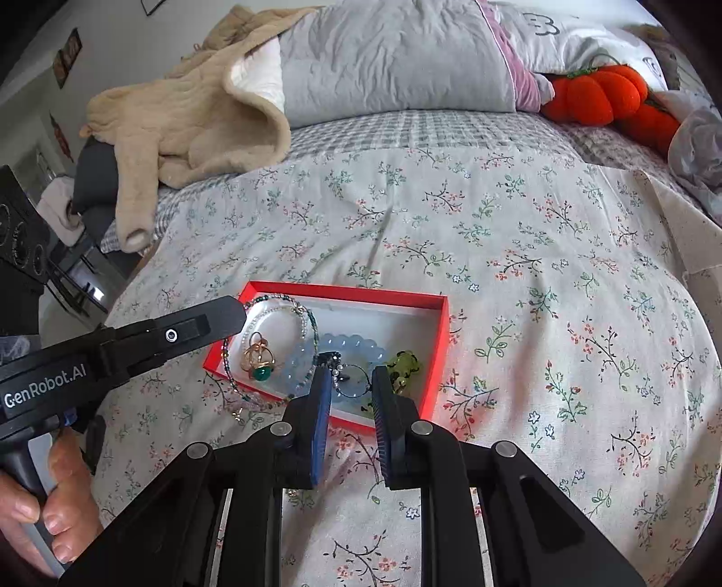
<question>What is the distance between the camera and the beige blanket at (190, 118)?</question>
<answer>around 672 mm</answer>
<question>Under 110 mm from the camera, the small gold earring at (238, 413)? Write 1 for yes and 0 for no.</question>
<answer>0</answer>
<question>Depth-wise, which is further back, the spot at pixel (120, 351) or the spot at pixel (437, 365)?</question>
<answer>the spot at pixel (437, 365)</answer>
<question>Tell me how far into the scene the spot at pixel (138, 252) sits, measured from the camera.</question>
<answer>around 688 mm</answer>
<question>Let me know the depth of the spot at pixel (161, 479).</question>
<answer>around 49 mm</answer>
<question>How far is the spot at pixel (138, 252) away from the small gold earring at (238, 413)?</question>
<answer>around 795 mm</answer>
